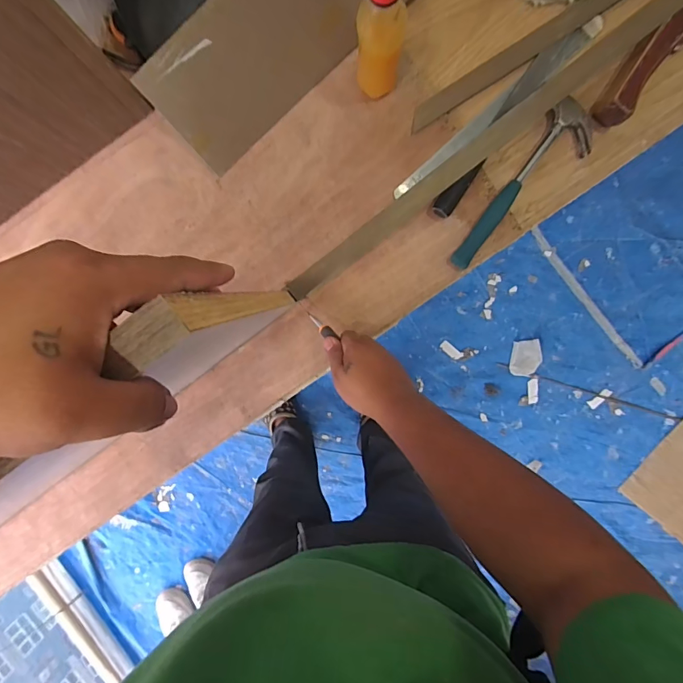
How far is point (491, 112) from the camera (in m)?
0.545
